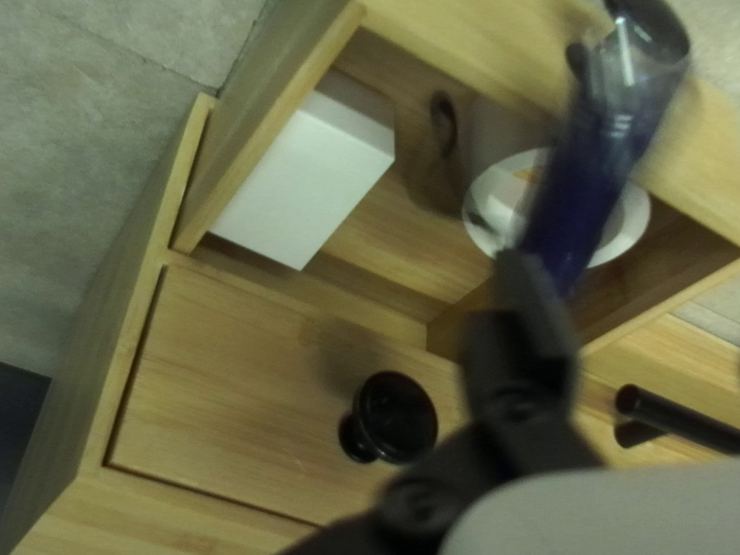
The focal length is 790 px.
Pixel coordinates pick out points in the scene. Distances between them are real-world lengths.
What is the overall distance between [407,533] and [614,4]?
162mm

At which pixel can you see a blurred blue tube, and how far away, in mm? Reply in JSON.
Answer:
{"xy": [589, 178], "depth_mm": 215}

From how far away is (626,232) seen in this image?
0.278m

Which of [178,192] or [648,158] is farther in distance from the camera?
[178,192]

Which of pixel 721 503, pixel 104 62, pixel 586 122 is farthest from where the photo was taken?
pixel 104 62

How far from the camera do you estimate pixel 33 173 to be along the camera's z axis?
0.360m

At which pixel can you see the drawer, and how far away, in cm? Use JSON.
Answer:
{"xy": [251, 387], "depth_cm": 25.2}

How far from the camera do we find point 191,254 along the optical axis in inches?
11.41

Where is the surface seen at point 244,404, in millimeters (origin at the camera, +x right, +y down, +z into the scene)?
(-40, 40, 248)

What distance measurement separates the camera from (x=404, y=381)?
0.837 feet

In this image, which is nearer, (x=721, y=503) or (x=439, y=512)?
(x=721, y=503)

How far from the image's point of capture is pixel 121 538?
0.814ft

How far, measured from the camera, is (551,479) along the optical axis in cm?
8.2

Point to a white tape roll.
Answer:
(624, 223)

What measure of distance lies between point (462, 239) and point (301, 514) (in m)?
0.154

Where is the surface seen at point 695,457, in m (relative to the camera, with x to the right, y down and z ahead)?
(0.141, 0.078, 0.350)

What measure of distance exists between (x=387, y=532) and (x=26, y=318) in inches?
16.55

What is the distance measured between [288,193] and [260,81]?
0.040 meters

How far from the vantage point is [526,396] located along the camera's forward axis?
11.6cm

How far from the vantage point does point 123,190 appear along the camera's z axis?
36.5 centimetres
